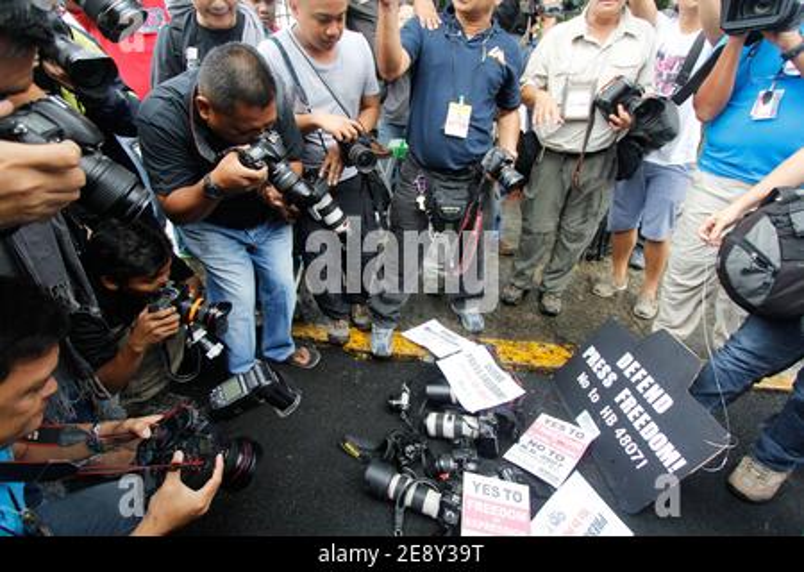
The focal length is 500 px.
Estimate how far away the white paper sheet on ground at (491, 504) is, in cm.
202.1
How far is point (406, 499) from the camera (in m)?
2.033
